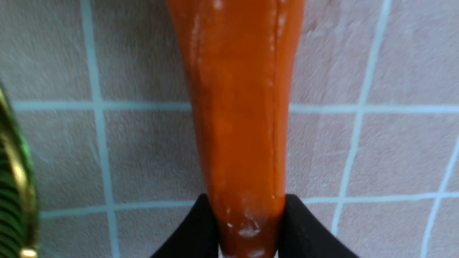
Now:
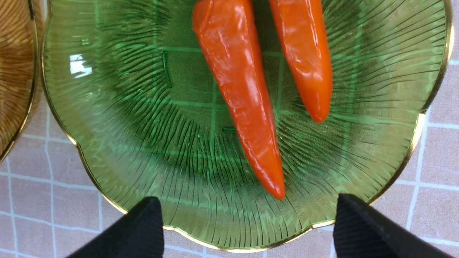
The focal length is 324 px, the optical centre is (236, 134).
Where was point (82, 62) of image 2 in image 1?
out of view
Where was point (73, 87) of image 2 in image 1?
out of view
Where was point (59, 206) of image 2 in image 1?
out of view
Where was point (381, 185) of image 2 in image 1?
out of view
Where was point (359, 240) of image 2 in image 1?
on the gripper
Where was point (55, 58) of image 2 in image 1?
out of view
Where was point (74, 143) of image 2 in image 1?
out of view
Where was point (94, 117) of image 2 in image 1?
out of view
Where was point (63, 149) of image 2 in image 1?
out of view
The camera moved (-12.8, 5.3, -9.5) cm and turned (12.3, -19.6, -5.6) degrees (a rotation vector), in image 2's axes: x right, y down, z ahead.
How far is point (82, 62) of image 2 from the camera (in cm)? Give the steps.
Match in image 1: out of view, so can't triangulate
Depth by eye ~ 23.1 cm
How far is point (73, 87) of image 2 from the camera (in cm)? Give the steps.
Match in image 1: out of view, so can't triangulate
Depth by eye ~ 22.9 cm
